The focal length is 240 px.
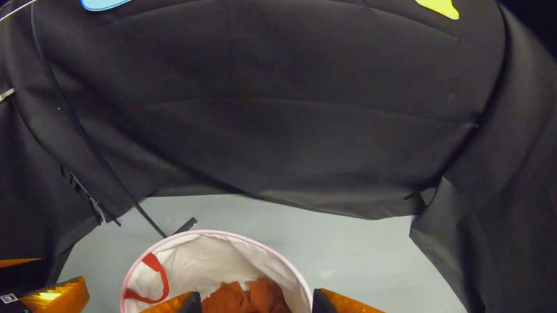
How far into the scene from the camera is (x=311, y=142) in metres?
0.758

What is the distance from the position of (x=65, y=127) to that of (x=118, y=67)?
39.7 cm

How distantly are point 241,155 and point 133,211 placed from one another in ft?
2.763

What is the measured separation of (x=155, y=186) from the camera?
3.228 ft

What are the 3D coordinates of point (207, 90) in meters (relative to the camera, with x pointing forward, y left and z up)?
(0.608, 0.191, 0.215)

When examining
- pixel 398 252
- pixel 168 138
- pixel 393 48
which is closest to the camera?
pixel 393 48

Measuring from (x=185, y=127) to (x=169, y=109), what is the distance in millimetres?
90

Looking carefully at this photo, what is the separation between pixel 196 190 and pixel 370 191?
825 millimetres

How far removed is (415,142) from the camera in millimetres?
745

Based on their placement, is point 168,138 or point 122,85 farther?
point 168,138

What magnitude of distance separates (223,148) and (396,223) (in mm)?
946

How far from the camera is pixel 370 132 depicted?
2.352 feet

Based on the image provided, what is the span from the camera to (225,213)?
108.8 cm

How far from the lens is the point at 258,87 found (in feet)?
1.977

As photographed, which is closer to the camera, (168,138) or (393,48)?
(393,48)

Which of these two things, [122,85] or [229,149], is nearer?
[122,85]

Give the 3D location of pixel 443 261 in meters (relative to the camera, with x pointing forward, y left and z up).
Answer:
(0.840, -0.866, -0.536)

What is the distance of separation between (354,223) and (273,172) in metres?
0.529

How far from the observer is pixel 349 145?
0.766 m

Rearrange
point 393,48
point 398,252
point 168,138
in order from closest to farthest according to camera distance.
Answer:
point 393,48 → point 168,138 → point 398,252

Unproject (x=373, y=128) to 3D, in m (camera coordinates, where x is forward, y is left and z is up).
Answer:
(0.704, -0.306, 0.112)

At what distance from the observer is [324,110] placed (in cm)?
65.9

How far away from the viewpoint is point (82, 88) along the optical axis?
553 millimetres
